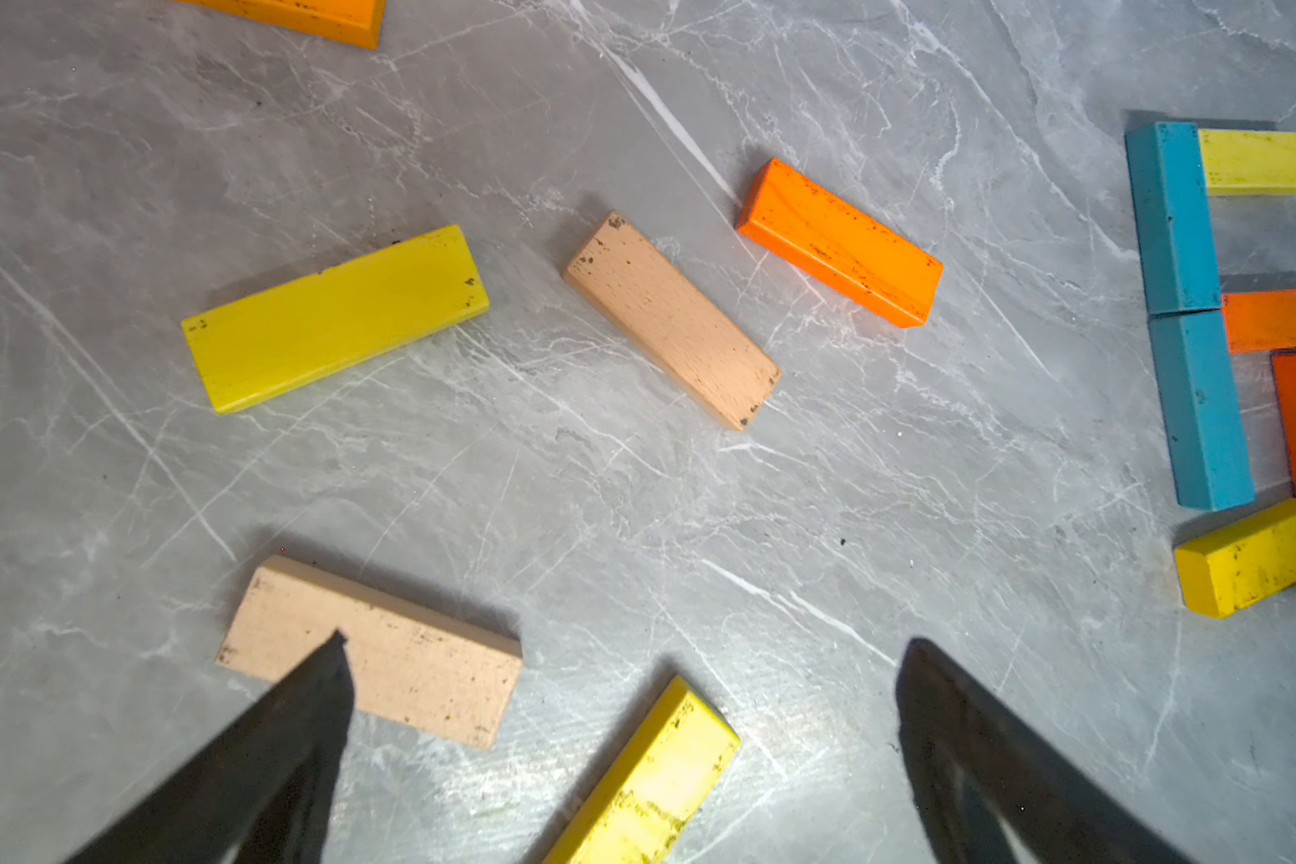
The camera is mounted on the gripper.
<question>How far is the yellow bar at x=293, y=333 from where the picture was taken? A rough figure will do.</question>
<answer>18 cm from the camera.</answer>
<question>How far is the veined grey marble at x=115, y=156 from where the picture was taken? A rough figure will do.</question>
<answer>18 cm from the camera.</answer>
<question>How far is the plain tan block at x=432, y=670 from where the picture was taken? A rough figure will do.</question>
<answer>18 cm from the camera.</answer>
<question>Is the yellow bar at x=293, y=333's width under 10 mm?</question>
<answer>No.</answer>
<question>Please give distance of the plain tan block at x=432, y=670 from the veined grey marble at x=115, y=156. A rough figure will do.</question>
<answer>Roughly 19 cm.</answer>
